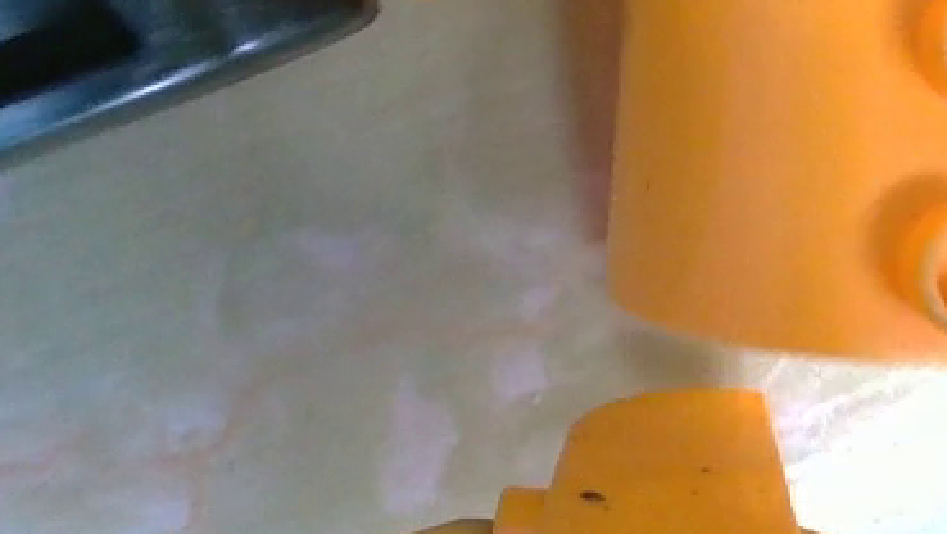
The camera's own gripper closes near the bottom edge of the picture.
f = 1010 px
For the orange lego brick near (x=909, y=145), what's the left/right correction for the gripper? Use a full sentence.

Measured sideways from the fingers, the position of the orange lego brick near (x=909, y=145) is 2.0 centimetres right.

